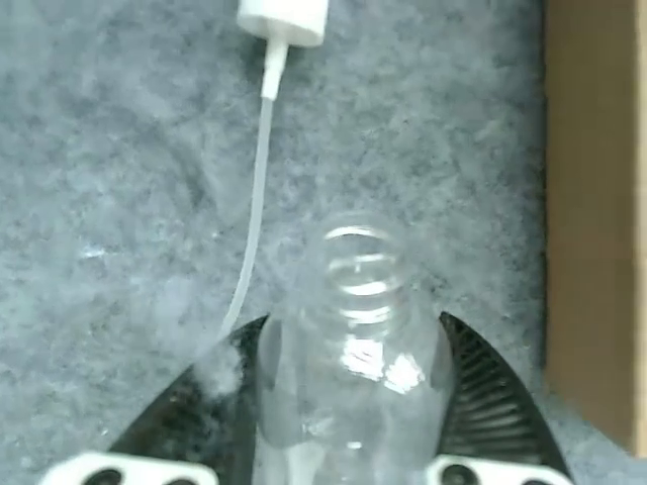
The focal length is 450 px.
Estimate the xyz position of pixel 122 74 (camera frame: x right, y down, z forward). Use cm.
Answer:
(-5.9, -4.7, 12.7)

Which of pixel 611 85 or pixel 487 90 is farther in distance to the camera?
pixel 487 90

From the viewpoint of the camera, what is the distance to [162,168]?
0.131m

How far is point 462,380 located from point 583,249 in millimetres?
57

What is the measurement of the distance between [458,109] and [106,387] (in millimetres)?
137

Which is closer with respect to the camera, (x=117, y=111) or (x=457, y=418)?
(x=457, y=418)

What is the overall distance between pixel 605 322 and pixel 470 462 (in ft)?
0.217

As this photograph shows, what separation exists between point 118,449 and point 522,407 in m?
0.074

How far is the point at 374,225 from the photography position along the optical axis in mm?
139

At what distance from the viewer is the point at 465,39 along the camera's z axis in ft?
0.445

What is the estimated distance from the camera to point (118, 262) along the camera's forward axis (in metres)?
0.134

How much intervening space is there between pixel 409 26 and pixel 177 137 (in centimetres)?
7.5

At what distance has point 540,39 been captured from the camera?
0.453ft

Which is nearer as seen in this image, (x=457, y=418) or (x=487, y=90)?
(x=457, y=418)

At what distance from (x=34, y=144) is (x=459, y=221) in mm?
126

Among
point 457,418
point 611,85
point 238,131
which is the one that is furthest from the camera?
point 238,131

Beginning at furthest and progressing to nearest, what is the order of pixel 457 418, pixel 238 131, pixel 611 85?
pixel 238 131 > pixel 611 85 > pixel 457 418

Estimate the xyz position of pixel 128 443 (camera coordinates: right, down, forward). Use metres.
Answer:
(-0.035, 0.034, 0.078)

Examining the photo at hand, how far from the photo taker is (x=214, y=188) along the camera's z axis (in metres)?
0.134

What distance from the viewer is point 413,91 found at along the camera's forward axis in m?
0.136

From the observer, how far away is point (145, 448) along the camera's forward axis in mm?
78

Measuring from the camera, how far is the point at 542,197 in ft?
0.477

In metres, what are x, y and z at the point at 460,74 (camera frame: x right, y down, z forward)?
(0.038, -0.051, 0.137)
